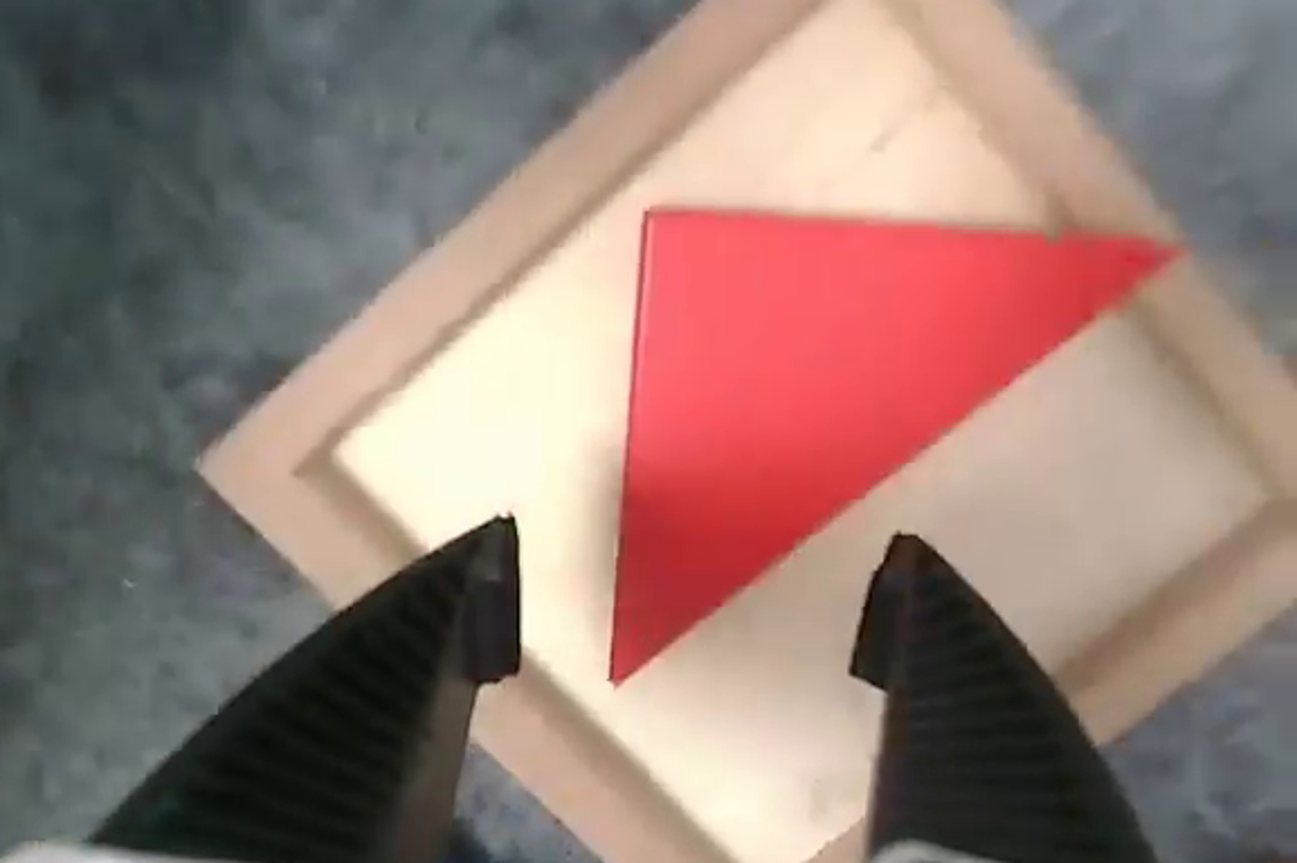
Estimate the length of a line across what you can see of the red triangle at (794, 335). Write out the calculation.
Real span ≈ 4.7 cm
Edge pixels: (698, 209), (897, 470)
Apparent span = √((897 - 698)² + (470 - 209)²) = 328 px
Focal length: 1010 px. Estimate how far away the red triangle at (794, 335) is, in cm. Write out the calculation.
Depth = focal length × real span / apparent span = 1010 × 4.7 / 328 = 14.5 cm
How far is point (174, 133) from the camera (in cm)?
14.1
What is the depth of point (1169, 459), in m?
0.15
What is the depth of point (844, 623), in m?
0.16
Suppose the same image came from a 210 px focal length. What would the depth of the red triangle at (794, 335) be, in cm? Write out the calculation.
Depth = focal length × real span / apparent span = 210 × 4.7 / 328 = 3.0 cm
